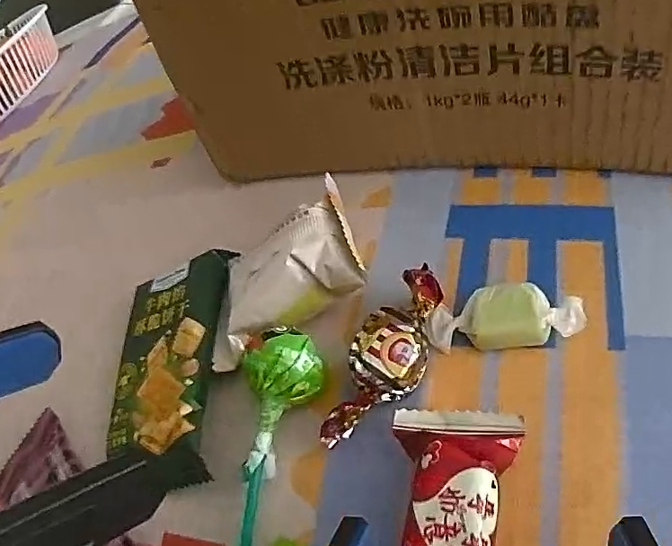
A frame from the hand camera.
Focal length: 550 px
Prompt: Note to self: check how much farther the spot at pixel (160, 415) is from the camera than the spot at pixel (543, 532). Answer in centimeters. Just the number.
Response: 4.6

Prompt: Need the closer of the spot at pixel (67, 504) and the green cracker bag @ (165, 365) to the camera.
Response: spot at pixel (67, 504)

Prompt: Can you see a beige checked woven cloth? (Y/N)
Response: N.

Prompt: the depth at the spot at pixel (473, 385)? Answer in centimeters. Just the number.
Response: 15.9

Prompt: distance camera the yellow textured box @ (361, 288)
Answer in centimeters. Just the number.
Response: Can't see any yellow textured box.

